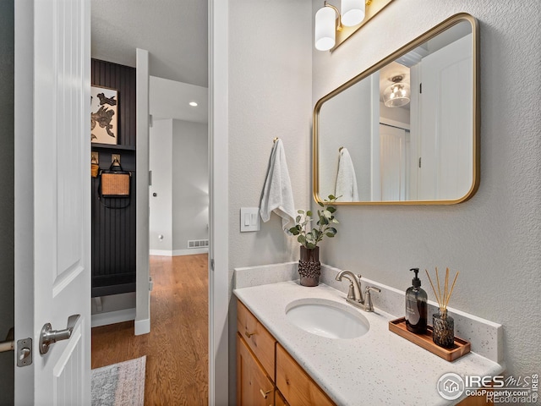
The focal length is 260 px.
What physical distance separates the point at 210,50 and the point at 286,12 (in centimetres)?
53

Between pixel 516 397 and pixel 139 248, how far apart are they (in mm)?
2530

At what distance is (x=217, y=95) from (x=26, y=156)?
90 centimetres

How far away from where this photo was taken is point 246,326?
3.84ft

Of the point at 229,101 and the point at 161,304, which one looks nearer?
the point at 229,101

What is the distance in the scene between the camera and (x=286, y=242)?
1.47 m

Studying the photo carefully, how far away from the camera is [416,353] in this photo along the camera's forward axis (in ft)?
2.50

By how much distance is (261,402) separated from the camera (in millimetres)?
984

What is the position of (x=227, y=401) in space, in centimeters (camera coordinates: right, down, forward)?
(-22, 102, 133)

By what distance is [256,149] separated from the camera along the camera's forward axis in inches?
54.4

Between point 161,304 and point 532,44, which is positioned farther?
point 161,304

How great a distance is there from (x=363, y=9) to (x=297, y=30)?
0.52 metres

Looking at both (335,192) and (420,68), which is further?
(335,192)

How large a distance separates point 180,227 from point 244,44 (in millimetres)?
4903

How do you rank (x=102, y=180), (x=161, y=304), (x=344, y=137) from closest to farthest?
(x=344, y=137) → (x=102, y=180) → (x=161, y=304)

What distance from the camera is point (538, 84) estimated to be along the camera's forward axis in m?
0.66

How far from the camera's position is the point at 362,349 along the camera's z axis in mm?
778

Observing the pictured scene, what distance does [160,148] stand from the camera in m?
5.61

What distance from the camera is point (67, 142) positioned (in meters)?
0.76

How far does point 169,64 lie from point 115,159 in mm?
1112

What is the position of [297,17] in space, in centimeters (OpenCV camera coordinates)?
(16, -109, 151)

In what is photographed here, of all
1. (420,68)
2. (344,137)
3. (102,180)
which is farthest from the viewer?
(102,180)

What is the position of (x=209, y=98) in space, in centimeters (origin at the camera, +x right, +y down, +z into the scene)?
(-32, -54, 135)
